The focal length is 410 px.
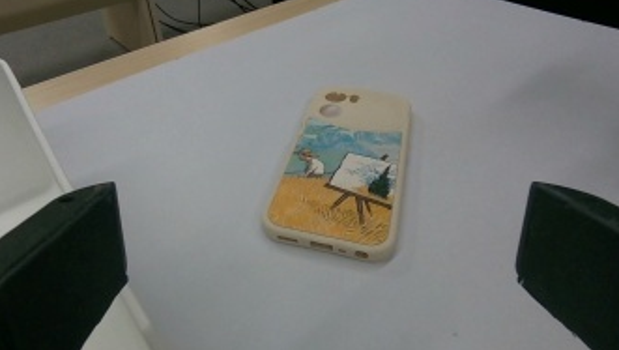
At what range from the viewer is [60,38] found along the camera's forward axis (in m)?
2.01

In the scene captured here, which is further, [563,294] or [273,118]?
[273,118]

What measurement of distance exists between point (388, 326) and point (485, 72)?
1.028ft

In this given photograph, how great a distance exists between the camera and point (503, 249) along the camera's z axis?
0.25 metres

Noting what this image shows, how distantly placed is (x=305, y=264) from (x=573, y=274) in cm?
17.5

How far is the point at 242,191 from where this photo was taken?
0.28m

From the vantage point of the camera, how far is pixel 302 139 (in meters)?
0.31

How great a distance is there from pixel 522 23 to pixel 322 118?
1.136 ft

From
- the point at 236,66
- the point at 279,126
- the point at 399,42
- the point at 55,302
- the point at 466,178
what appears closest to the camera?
the point at 55,302

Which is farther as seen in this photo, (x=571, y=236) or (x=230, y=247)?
(x=230, y=247)

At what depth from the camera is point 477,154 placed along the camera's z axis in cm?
32.4

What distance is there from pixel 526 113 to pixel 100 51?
2.02m

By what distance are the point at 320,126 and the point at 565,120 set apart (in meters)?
0.22

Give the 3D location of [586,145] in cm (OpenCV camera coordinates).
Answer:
(22.1, -2.4, 33.5)

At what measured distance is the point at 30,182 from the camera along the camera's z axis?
257 millimetres

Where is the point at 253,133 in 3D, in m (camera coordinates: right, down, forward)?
(-0.047, -0.034, 0.337)

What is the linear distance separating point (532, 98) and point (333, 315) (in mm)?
297

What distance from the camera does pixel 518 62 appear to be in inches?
17.24

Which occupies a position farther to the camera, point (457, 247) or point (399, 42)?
point (399, 42)

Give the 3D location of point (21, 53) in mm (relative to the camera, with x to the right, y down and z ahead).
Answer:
(-1408, -594, 1883)

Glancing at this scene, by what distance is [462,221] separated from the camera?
0.27 metres

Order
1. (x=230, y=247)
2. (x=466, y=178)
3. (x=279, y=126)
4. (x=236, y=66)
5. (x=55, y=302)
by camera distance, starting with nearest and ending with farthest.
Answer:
(x=55, y=302) → (x=230, y=247) → (x=466, y=178) → (x=279, y=126) → (x=236, y=66)

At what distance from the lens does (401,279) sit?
0.23m
